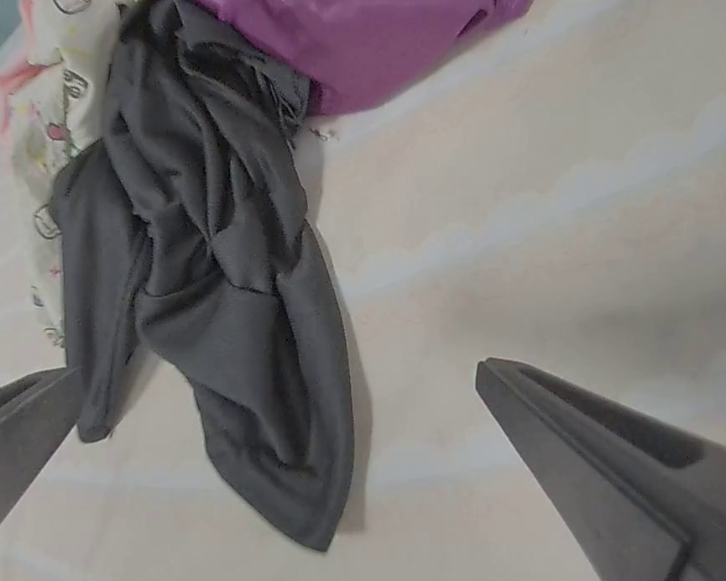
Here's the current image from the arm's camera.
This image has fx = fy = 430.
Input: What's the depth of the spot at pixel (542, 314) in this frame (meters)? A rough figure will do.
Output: 0.16m.
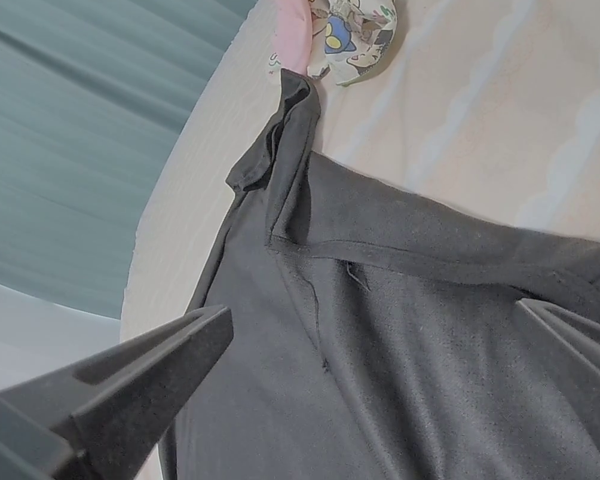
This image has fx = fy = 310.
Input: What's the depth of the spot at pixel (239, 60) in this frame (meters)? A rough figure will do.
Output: 0.74m.
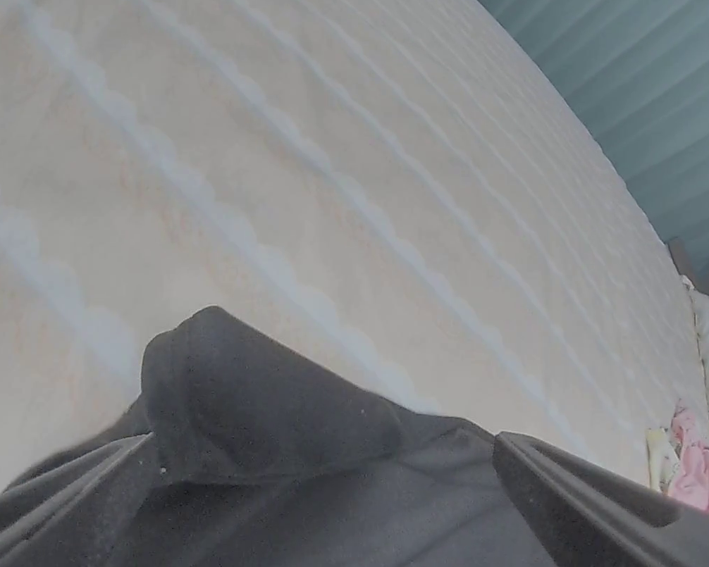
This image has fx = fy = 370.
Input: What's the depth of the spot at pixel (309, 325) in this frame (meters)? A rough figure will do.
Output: 0.17m.
